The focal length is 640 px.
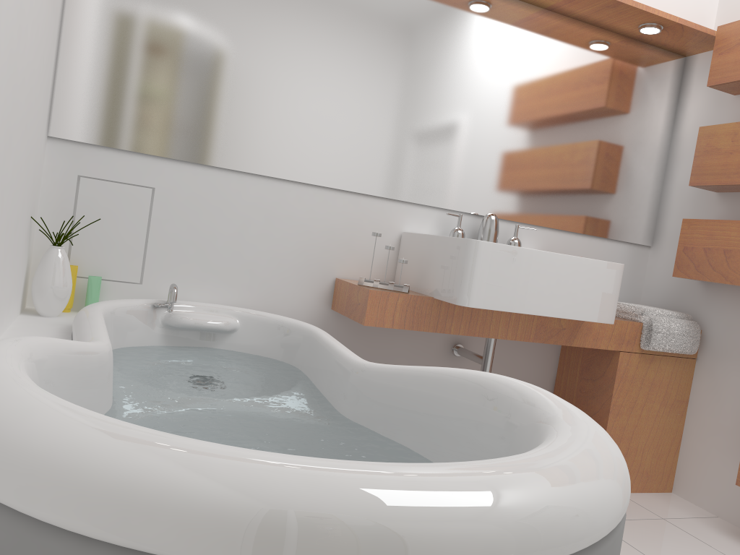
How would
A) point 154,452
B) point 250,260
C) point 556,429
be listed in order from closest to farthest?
1. point 154,452
2. point 556,429
3. point 250,260

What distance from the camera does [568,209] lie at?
2.81 metres

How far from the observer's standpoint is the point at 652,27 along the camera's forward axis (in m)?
2.64

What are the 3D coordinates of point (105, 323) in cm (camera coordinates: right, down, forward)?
(-68, 12, 164)

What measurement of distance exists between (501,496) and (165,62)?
6.43ft

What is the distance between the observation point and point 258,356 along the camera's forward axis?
2.14 m

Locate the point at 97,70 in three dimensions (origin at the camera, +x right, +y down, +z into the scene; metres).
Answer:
(-0.88, -0.67, 2.08)

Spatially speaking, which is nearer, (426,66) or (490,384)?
(490,384)

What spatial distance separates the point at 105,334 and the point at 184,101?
103 centimetres

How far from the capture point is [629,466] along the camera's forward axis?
2.64 metres

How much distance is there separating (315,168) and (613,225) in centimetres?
143

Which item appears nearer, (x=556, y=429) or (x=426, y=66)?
(x=556, y=429)

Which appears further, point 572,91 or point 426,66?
point 572,91

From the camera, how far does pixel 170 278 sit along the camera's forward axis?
224cm

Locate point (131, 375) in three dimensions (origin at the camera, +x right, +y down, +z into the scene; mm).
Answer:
(-608, 250, 1637)

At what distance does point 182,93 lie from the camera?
7.15 ft

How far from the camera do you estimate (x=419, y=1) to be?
96.6 inches

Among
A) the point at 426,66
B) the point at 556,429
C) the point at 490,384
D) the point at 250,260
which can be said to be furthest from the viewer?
the point at 426,66

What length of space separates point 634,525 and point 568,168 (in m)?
1.45

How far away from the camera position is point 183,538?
534mm

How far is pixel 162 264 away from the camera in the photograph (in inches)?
87.5

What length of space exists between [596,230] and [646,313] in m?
0.47

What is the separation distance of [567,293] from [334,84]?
3.69 feet
